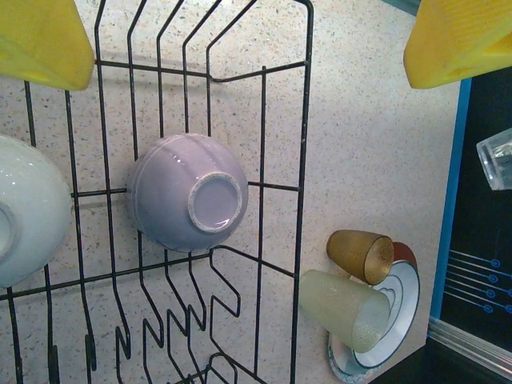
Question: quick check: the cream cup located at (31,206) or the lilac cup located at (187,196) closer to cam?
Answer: The cream cup

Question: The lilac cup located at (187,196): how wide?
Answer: Around 10.6 centimeters

